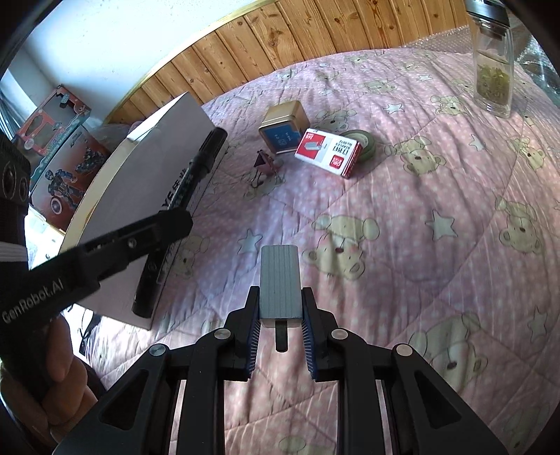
estimated depth of pixel (148, 78) ... 485 mm.
farther of pixel (199, 312) and pixel (246, 181) ... Pixel (246, 181).
depth to pixel (237, 338) ... 77 mm.
depth reading for pixel (329, 377) ... 66 mm.
